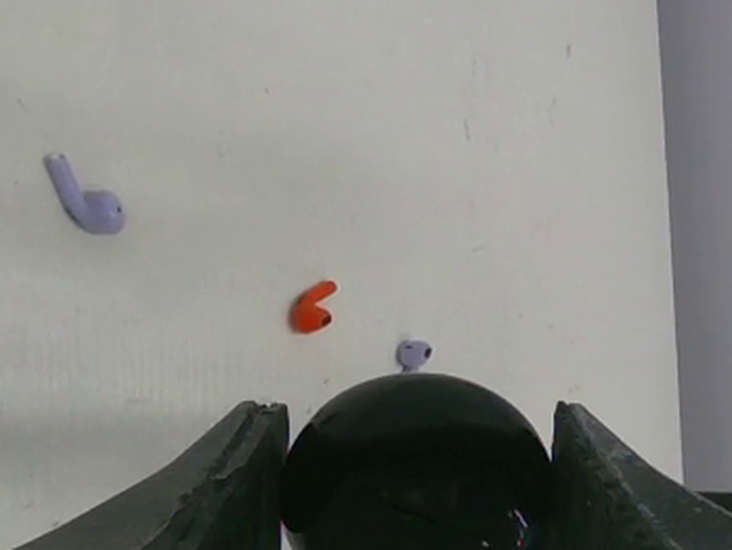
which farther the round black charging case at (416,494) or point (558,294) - point (558,294)
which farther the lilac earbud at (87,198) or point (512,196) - point (512,196)
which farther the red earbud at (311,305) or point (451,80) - point (451,80)
